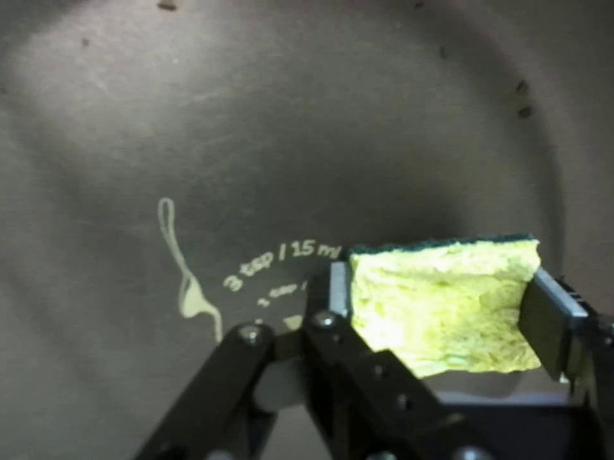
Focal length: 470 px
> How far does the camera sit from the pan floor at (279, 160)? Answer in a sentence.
From the lens, the pan floor at (279, 160) is about 15.3cm away.
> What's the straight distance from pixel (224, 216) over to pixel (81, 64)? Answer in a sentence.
Pixel (224, 216) and pixel (81, 64) are 5.8cm apart.
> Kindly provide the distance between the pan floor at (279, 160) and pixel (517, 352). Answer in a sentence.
The straight-line distance between the pan floor at (279, 160) and pixel (517, 352) is 10.3cm.
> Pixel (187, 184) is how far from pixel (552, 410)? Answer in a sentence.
The real-world distance between pixel (552, 410) and pixel (187, 184) is approximately 11.6cm.
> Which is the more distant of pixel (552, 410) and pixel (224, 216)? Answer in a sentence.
Comparing how far pixel (552, 410) and pixel (224, 216) are from the camera, the farther is pixel (224, 216).
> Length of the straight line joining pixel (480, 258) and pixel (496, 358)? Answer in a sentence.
Going straight from pixel (480, 258) to pixel (496, 358) covers 3.6cm.
